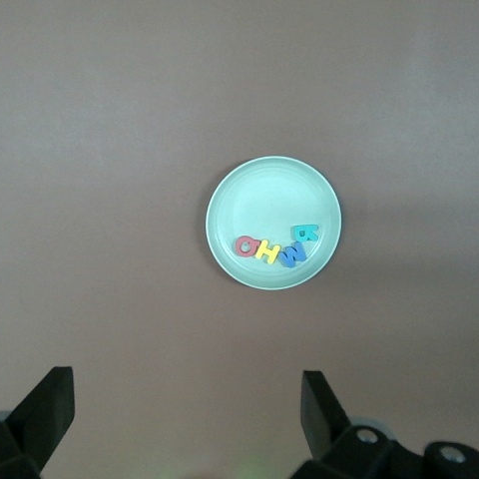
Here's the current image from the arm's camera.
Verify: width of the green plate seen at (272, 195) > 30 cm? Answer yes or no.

No.

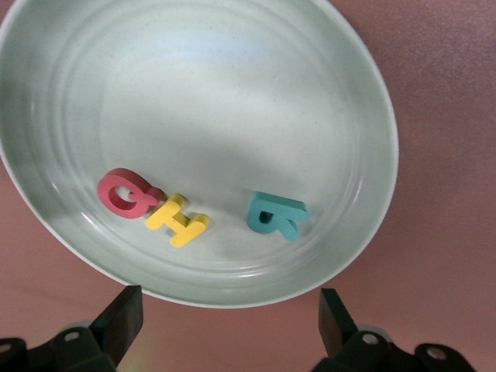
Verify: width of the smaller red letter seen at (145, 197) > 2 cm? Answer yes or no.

Yes.

